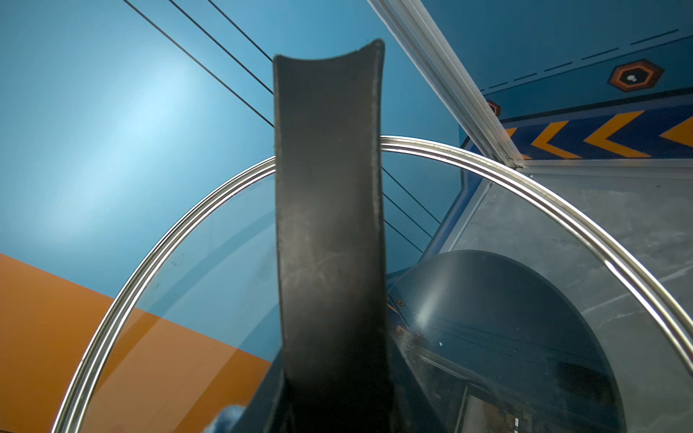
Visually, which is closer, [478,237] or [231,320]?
[231,320]

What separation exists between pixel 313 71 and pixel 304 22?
1.244 ft

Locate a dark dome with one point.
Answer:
(488, 319)

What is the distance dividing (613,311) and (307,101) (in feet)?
1.368

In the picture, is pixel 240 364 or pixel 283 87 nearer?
pixel 283 87

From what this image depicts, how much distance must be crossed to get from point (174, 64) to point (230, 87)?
7.2cm

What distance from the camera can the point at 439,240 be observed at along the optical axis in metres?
0.540

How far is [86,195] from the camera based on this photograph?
0.318 m

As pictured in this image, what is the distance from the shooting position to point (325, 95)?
8.0 centimetres

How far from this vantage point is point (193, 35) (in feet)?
1.100

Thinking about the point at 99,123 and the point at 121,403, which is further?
the point at 121,403

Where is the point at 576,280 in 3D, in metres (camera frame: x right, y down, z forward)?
(0.319, 0.086, 0.325)

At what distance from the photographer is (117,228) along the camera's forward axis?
333 mm

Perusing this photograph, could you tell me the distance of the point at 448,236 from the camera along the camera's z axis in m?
0.530

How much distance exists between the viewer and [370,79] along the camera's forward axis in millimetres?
81

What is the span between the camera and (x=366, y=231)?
2.83 inches

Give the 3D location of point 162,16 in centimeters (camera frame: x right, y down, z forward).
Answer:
(-23.4, -24.0, 32.0)

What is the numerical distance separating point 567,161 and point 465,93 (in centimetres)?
23.0
